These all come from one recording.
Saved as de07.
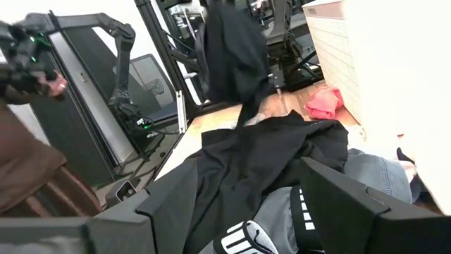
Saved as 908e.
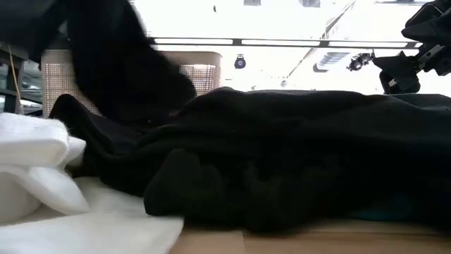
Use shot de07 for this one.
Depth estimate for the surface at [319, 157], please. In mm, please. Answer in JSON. {"estimate_mm": 259}
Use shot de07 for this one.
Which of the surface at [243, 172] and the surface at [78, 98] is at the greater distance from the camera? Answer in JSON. {"estimate": "surface at [78, 98]"}
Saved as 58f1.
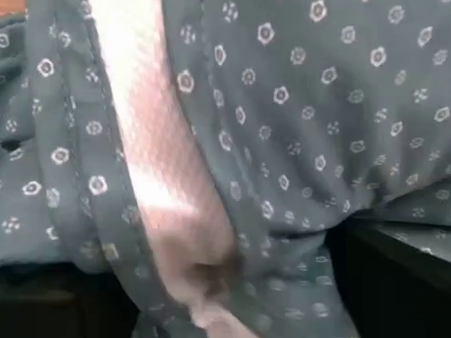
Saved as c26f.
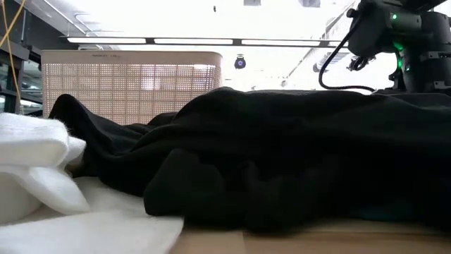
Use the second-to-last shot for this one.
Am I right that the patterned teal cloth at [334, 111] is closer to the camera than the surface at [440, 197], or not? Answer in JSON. {"estimate": true}
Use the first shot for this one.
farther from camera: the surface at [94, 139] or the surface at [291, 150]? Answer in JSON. {"estimate": "surface at [94, 139]"}
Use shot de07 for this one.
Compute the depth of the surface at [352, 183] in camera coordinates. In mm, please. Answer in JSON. {"estimate_mm": 76}
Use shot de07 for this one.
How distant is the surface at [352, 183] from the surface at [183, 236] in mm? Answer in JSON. {"estimate_mm": 62}
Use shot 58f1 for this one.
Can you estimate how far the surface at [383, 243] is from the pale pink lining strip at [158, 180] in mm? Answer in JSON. {"estimate_mm": 58}
